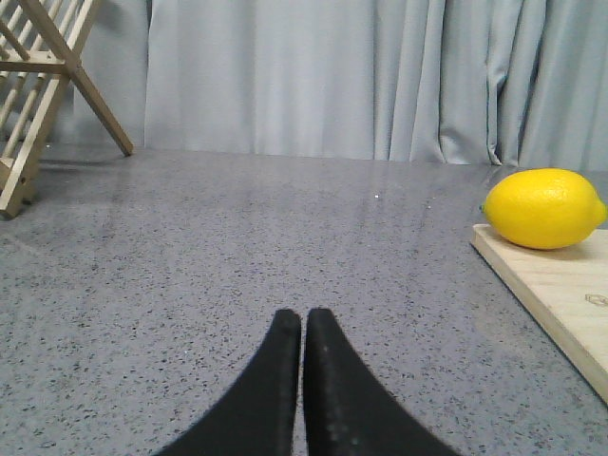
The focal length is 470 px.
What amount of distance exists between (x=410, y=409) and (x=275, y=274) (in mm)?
163

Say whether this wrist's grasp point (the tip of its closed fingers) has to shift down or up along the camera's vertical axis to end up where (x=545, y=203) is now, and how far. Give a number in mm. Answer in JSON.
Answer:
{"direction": "up", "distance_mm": 37}

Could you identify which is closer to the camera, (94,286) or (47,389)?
(47,389)

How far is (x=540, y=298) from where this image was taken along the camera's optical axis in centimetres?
31.6

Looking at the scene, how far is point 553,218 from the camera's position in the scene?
1.192 ft

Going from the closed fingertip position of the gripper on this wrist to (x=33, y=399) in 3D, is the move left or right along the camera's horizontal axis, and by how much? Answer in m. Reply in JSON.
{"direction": "left", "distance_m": 0.134}

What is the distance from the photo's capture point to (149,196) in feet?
1.78

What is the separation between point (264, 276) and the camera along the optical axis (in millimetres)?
367

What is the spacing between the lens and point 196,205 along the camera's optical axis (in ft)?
1.72

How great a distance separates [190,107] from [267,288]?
489mm

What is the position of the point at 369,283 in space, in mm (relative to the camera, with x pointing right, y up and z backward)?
(50, -58, -364)

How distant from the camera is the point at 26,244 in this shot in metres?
0.41

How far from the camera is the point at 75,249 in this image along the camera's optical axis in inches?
15.79

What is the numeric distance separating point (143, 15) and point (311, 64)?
0.26 metres

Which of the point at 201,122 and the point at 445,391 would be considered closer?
the point at 445,391

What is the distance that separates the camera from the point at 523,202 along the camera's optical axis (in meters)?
0.37

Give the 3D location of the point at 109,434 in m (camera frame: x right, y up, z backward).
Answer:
(-0.089, -0.103, -0.216)

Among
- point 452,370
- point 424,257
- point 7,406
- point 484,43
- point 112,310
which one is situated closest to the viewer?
point 7,406

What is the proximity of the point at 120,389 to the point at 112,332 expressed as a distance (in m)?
0.06

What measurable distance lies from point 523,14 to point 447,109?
166 millimetres

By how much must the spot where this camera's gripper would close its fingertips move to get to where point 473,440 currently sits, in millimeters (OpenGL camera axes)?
(79, -75, -105)

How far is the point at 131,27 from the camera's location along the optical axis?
0.72 m

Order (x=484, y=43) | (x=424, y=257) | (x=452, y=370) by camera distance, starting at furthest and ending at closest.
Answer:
(x=484, y=43)
(x=424, y=257)
(x=452, y=370)

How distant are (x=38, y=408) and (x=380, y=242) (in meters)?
0.30

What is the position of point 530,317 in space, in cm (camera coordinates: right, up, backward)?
(15.6, -7.5, -32.6)

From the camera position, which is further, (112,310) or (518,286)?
(518,286)

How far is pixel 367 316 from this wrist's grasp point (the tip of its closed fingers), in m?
0.21
